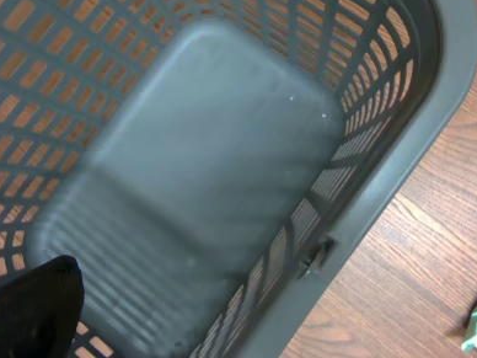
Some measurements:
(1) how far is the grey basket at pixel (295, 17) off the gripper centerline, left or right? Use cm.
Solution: Looks like 1.0 cm right.
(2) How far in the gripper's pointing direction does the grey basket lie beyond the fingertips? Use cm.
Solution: That'd be 29.0 cm.
